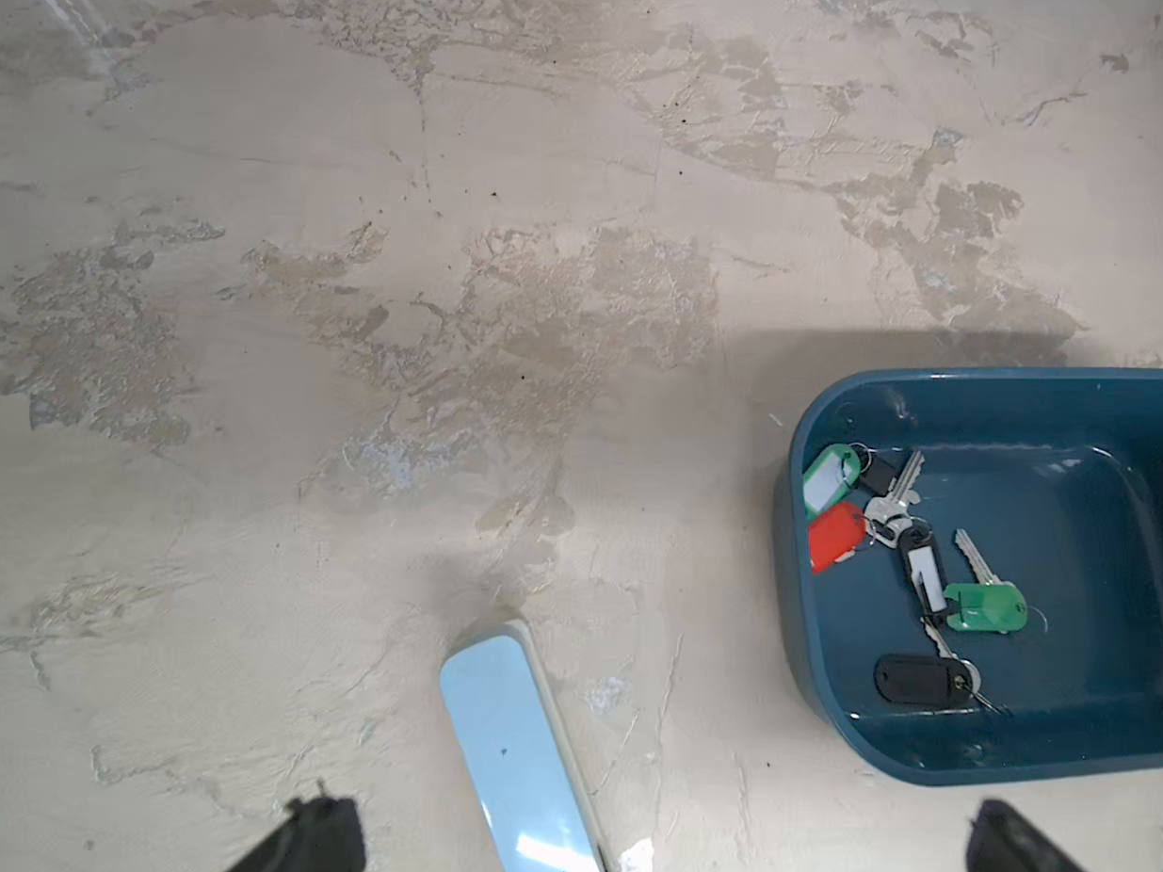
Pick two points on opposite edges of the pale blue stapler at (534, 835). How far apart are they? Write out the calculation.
Physical span ≈ 3.5 cm
Opposite edges: (496, 849), (591, 816)
Span in the image = √((591 − 496)² + (849 − 816)²) = 101 px
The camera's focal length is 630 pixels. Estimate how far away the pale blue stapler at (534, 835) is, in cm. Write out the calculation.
Distance from the camera = focal length × physical span / span in the image = 630 × 3.5 / 101 = 21.8 cm
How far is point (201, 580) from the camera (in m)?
0.29
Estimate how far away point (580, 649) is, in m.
0.30
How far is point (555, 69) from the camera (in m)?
0.39
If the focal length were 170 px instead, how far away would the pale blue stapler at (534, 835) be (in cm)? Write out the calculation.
Distance from the camera = focal length × physical span / span in the image = 170 × 3.5 / 101 = 5.9 cm
